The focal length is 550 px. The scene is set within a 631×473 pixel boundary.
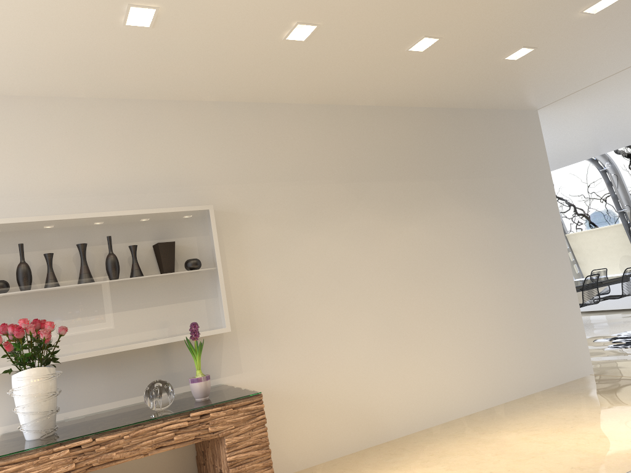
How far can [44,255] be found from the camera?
341 centimetres

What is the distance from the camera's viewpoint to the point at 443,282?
16.5 ft

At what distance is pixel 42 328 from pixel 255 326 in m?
1.51

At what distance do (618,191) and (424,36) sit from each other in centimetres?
844

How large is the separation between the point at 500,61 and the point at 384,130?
1.14 m

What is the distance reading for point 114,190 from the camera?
3837 mm

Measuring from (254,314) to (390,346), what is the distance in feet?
4.14

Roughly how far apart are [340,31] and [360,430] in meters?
3.02

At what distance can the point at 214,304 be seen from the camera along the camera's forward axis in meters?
3.85

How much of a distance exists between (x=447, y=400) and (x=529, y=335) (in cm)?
122

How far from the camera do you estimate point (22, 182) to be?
3577 millimetres

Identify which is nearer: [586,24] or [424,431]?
[586,24]

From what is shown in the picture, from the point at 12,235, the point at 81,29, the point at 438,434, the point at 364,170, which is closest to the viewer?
the point at 81,29

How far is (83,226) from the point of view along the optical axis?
3543 mm

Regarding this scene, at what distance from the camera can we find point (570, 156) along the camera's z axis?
9190mm

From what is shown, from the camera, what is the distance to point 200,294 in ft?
12.5

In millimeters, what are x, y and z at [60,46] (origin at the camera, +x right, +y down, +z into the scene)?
(-1459, -1088, 3128)

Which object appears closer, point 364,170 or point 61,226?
point 61,226

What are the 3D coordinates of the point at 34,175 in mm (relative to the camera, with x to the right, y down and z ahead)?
(-1858, -406, 3617)

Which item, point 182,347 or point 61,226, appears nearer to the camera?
point 61,226

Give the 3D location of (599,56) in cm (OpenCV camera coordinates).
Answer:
(245, -155, 472)

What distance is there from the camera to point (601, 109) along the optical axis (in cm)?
648

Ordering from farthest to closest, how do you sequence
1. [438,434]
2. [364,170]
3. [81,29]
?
[364,170] > [438,434] > [81,29]
